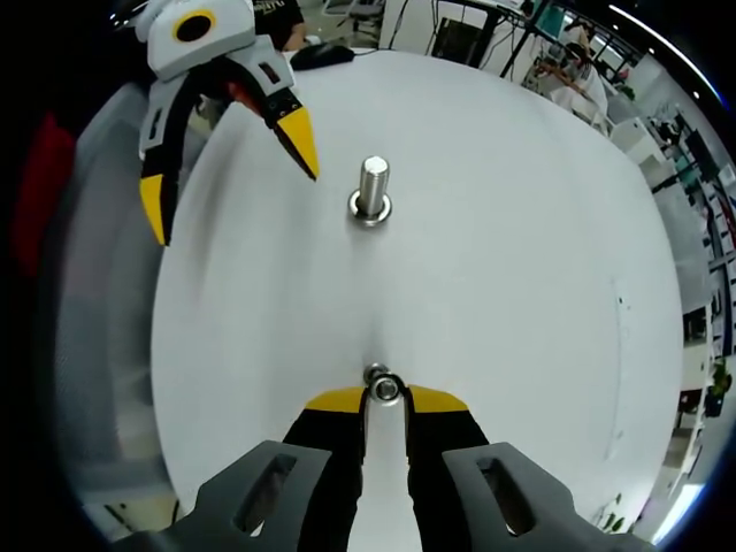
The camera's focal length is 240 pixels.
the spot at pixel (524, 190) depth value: 10 in
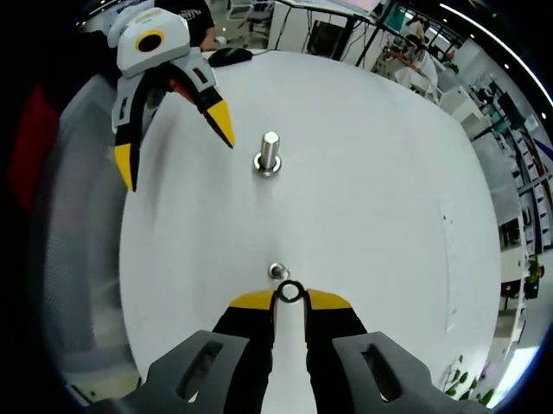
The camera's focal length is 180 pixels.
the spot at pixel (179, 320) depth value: 7 in
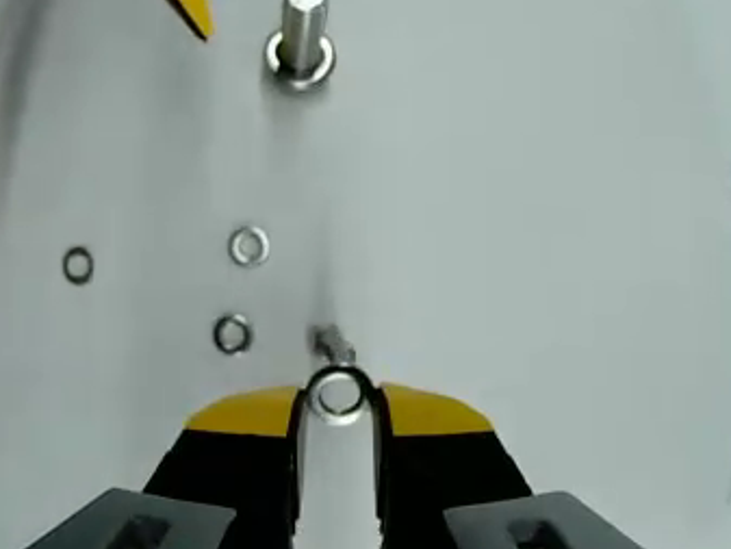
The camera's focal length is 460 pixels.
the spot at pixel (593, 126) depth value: 10 in
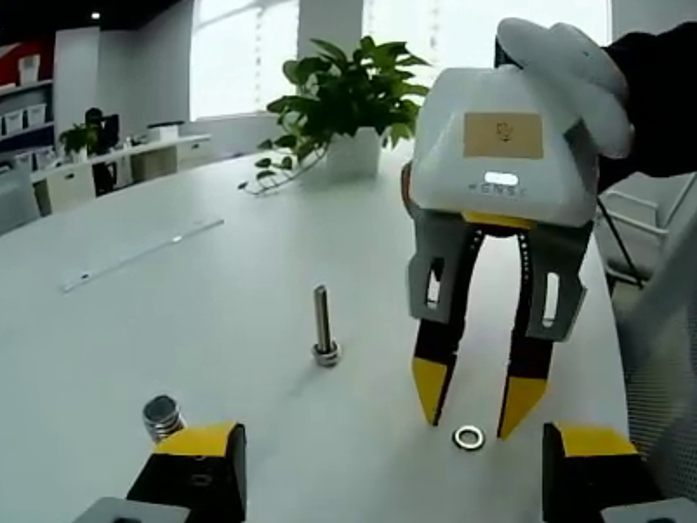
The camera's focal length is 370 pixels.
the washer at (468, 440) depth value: 8 in
